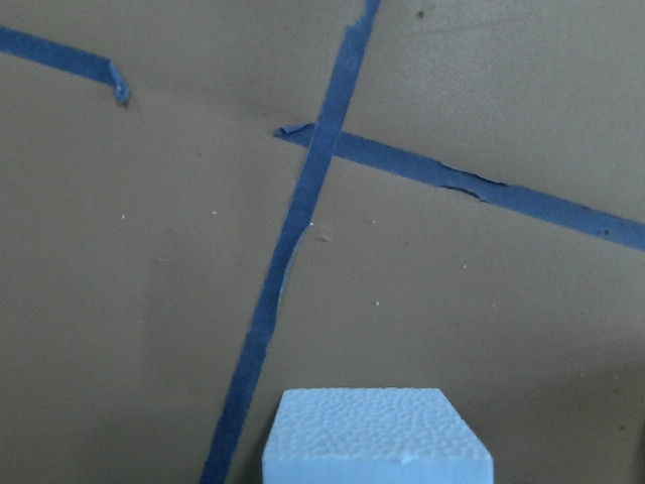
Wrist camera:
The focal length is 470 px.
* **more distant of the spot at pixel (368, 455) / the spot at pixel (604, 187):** the spot at pixel (604, 187)
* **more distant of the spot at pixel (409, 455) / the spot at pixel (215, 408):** the spot at pixel (215, 408)
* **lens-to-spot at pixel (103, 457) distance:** 180 mm
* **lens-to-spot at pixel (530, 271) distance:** 177 mm
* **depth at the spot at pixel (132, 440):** 180 mm
